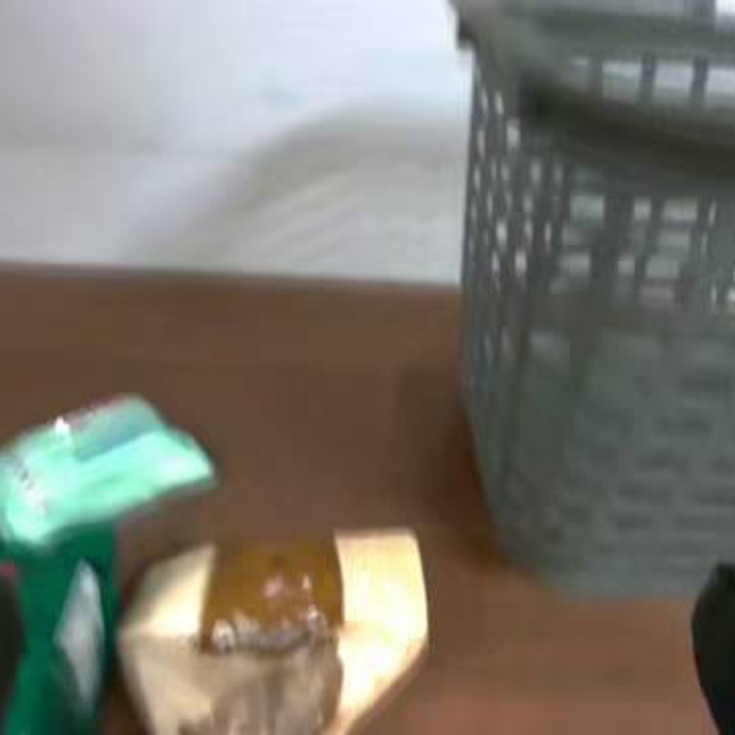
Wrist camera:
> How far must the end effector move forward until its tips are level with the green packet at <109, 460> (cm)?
About 25.2 cm.
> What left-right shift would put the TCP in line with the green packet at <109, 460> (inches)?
Something like 6.2 in left.
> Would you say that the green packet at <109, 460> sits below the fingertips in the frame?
No.
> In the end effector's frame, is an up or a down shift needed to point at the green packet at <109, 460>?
You'd move down.
